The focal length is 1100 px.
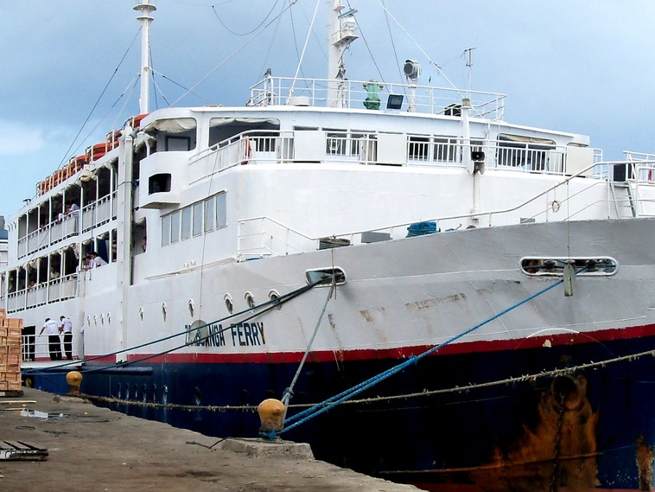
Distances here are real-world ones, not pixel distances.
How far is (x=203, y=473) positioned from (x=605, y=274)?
19.2ft

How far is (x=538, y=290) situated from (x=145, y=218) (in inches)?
508

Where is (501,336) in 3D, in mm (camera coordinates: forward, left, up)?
(14741, -2329, -1212)

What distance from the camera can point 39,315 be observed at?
35.7 m

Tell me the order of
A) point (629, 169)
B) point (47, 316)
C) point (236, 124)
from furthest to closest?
1. point (47, 316)
2. point (236, 124)
3. point (629, 169)

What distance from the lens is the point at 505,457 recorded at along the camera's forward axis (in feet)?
48.9

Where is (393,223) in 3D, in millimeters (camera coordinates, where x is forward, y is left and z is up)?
(18902, -1135, 387)

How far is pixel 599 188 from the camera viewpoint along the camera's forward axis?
19.7 metres

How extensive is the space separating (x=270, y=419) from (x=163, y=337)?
347 inches

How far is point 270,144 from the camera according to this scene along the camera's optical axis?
21486 mm

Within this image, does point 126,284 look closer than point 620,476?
No

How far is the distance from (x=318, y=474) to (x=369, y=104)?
12.1 metres

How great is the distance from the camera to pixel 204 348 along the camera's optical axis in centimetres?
1999

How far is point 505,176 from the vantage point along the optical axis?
19383 mm

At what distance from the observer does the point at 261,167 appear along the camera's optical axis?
18686 millimetres

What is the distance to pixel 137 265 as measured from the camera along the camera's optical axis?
83.0ft

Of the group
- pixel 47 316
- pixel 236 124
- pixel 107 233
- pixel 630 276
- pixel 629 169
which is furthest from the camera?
pixel 47 316

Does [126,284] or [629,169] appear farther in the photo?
[126,284]

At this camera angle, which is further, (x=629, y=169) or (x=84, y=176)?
(x=84, y=176)

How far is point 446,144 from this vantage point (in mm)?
20729

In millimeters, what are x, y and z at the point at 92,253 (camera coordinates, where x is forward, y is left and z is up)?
(31312, 6630, -216)

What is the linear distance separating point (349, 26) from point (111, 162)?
298 inches

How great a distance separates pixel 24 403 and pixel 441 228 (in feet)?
30.7
